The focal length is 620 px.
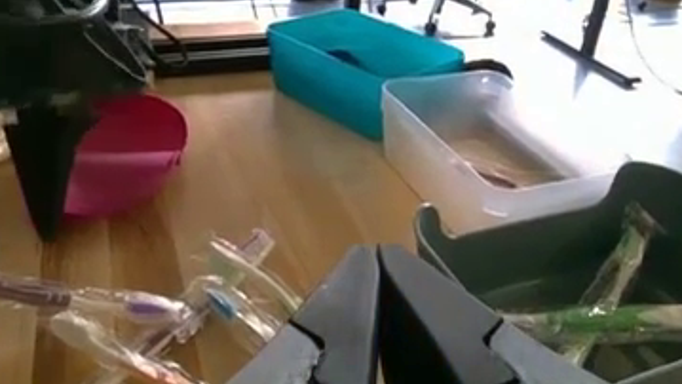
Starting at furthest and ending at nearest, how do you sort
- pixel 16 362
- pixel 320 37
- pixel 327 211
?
pixel 320 37, pixel 327 211, pixel 16 362

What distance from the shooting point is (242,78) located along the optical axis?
0.69 m

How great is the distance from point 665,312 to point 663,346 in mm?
22

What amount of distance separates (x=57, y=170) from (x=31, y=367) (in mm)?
110

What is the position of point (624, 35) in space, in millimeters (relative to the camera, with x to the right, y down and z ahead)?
(1661, -922, 3599)

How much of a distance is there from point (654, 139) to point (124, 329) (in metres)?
2.56

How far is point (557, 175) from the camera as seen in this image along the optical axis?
51.5 cm

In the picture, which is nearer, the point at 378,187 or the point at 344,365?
the point at 344,365

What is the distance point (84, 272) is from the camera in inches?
15.76

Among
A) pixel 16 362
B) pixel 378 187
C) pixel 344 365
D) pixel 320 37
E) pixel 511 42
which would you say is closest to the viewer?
pixel 344 365

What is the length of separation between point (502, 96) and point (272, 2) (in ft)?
10.48

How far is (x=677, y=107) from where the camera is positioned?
2775 millimetres

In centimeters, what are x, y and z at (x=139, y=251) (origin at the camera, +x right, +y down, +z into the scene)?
(-13.8, 4.1, 42.3)

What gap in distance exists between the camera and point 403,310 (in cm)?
8.4

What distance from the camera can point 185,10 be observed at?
3.40 meters

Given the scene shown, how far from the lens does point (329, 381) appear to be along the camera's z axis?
0.06m

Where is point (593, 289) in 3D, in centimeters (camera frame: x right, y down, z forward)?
(15.9, 6.1, 39.5)

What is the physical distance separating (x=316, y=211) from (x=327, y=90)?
168mm

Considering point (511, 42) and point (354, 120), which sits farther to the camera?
point (511, 42)

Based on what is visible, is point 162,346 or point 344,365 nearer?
point 344,365

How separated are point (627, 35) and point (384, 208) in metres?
3.65

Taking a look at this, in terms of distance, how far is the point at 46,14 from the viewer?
0.28m

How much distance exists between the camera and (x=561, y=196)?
416mm
